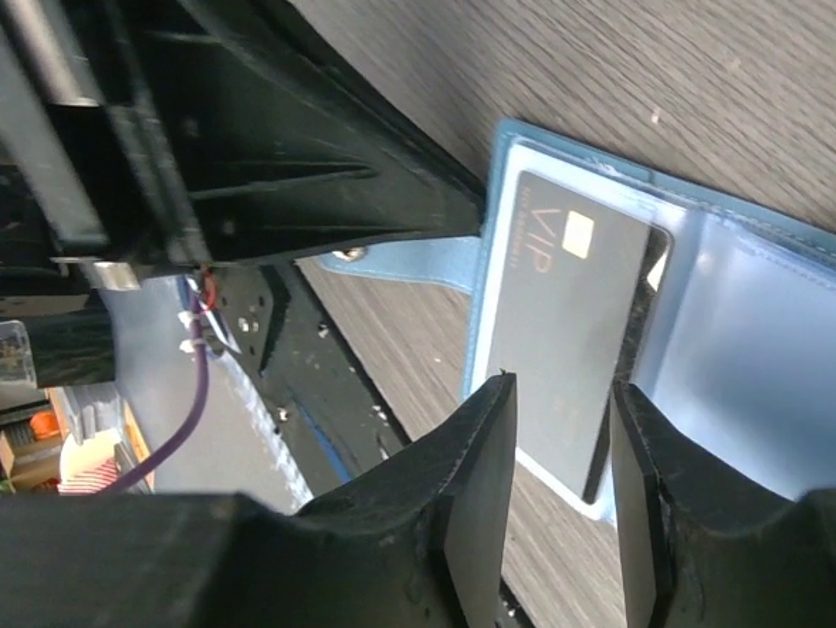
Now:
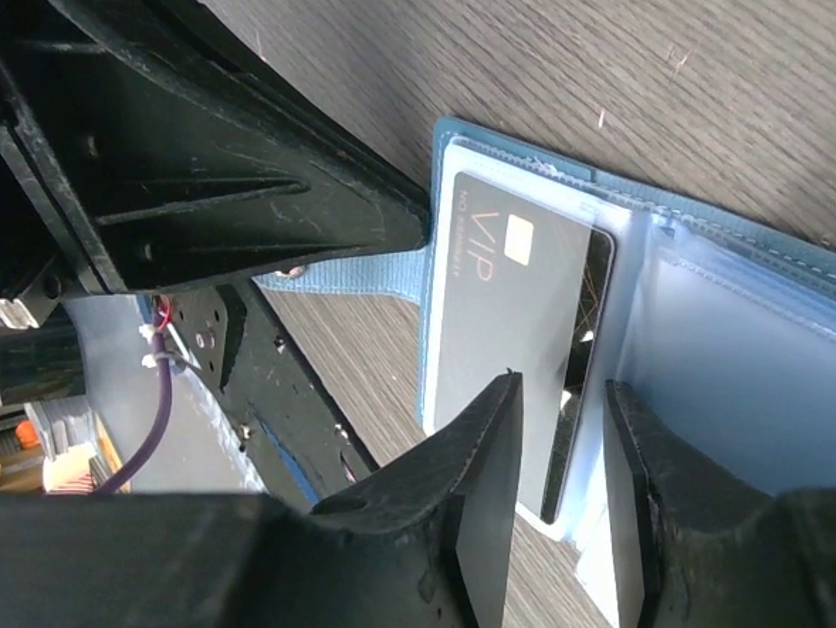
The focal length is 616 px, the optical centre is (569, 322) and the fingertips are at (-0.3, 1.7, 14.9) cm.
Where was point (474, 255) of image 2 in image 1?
[533, 248]
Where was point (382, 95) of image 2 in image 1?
[442, 93]
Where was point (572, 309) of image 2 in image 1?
[627, 298]
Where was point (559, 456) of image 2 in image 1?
[604, 440]
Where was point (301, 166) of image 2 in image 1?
[373, 153]
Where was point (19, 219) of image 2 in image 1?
[125, 191]
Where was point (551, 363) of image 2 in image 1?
[600, 350]
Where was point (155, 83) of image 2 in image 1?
[256, 72]
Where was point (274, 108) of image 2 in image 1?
[353, 99]
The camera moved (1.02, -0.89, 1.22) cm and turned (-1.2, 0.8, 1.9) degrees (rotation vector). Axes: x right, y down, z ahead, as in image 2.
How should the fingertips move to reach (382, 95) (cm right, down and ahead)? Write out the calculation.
In image 1: (442, 93)
Lens distortion: small
Corrected for the turn = (442, 93) rotated by (1.2, -0.8, -1.9) degrees = (424, 82)
Parallax in x = 424 - 382 = 42 px
Pixels from centre = 424 - 569 = -145 px
Depth = (focal length · move right - pixels from centre · move ahead) / parallax = (616 · 1.02 - (-145) · 1.22) / 42 = (628.32 - (-176.9)) / 42 = 805.22 / 42 = 19.2 cm
Right of the camera = (x - centre x) · depth / focal length = (382 - 569) · 19.2 / 616 = -5.8 cm
Down from the camera = (y - centre y) · depth / focal length = (95 - 322) · 19.2 / 616 = -7.1 cm
Offset = (right, down, depth) - fingertips = (-5.8, -7.1, 19.2) - (-0.3, 1.7, 14.9) = (-5.5, -8.8, 4.3) cm
Would the fingertips close on that exact spot? no
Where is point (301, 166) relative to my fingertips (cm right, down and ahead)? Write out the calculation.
In image 1: (373, 153)
Lens distortion: small
Corrected for the turn = (373, 153) rotated by (1.2, -0.8, -1.9) degrees = (357, 145)
Parallax in x = 357 - 301 = 56 px
Pixels from centre = 357 - 569 = -212 px
Depth = (focal length · move right - pixels from centre · move ahead) / parallax = (616 · 1.02 - (-212) · 1.22) / 56 = (628.32 - (-258.64)) / 56 = 886.96 / 56 = 15.8 cm
Right of the camera = (x - centre x) · depth / focal length = (301 - 569) · 15.8 / 616 = -6.9 cm
Down from the camera = (y - centre y) · depth / focal length = (166 - 322) · 15.8 / 616 = -4.0 cm
Offset = (right, down, depth) - fingertips = (-6.9, -4.0, 15.8) - (-0.3, 1.7, 14.9) = (-6.6, -5.7, 0.9) cm
Would the fingertips close on that exact spot? no
